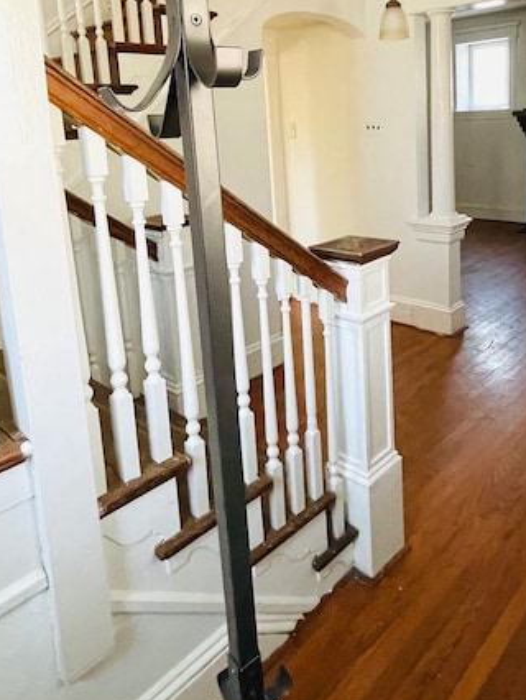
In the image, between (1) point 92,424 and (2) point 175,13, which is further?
(1) point 92,424

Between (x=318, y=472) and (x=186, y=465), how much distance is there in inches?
18.7

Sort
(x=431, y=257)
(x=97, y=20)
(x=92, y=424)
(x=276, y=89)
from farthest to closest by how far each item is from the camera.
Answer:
(x=276, y=89) > (x=431, y=257) > (x=97, y=20) > (x=92, y=424)

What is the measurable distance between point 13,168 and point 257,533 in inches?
43.4

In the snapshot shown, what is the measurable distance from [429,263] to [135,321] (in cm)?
199

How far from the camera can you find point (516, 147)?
5807mm

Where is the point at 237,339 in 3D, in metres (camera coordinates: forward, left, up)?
(1.49, 0.06, 0.04)

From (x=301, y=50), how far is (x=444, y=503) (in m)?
3.48

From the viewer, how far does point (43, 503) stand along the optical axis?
4.05 ft

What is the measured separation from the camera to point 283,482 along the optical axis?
177cm

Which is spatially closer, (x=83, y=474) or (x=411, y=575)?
(x=83, y=474)

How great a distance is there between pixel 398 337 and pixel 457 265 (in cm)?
61

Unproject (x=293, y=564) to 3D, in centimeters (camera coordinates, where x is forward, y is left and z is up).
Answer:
(183, -11, -58)

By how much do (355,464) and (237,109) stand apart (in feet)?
6.43

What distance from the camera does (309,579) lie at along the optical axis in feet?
6.18

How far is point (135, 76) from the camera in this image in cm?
255

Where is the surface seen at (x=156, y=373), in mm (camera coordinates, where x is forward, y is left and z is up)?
(1426, 236, -35)

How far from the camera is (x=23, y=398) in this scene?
3.85 ft

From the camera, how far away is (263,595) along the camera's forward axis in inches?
69.7

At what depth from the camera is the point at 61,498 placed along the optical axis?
1.25m

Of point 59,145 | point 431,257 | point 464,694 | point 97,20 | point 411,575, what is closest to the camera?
point 59,145

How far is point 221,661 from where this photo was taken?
5.54 feet
